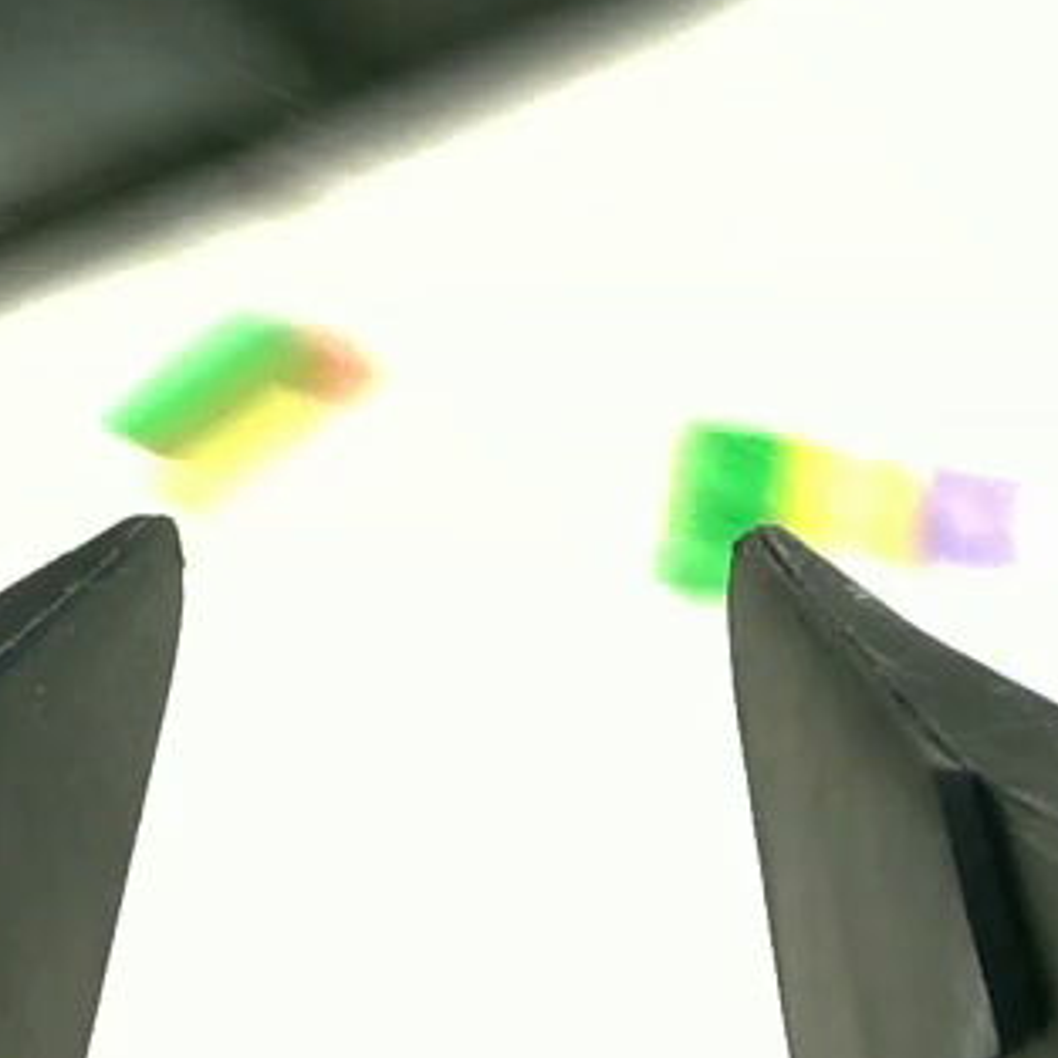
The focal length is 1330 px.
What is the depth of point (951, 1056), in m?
0.07
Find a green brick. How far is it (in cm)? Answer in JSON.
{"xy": [248, 353], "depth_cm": 30.8}
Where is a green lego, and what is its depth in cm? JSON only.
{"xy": [728, 471], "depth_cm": 32.4}
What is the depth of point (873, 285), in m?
0.35
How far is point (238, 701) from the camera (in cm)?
33.3
